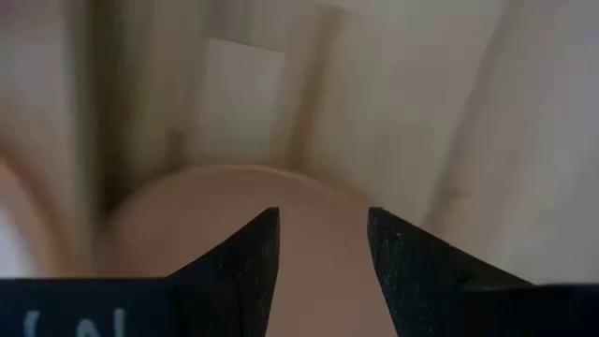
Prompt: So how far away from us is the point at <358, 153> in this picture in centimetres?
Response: Approximately 16.9 cm

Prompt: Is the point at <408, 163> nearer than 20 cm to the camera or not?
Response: Yep

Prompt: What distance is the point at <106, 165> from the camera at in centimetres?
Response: Approximately 18.3 cm

